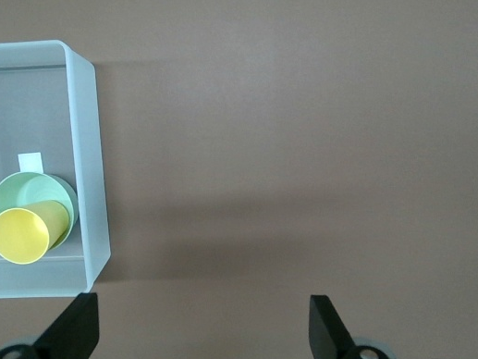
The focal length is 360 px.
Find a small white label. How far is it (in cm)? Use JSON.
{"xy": [31, 161], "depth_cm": 54.4}
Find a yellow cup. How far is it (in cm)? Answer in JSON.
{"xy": [25, 230], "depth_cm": 46.9}
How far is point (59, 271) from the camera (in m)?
0.53
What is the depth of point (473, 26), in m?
0.51
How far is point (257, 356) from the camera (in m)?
0.58
